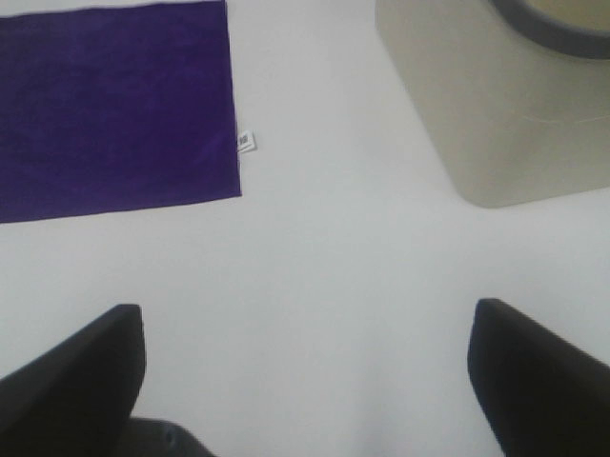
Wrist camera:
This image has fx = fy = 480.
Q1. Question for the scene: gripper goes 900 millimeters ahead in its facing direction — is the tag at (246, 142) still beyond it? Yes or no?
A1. no

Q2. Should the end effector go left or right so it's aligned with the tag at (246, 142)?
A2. left

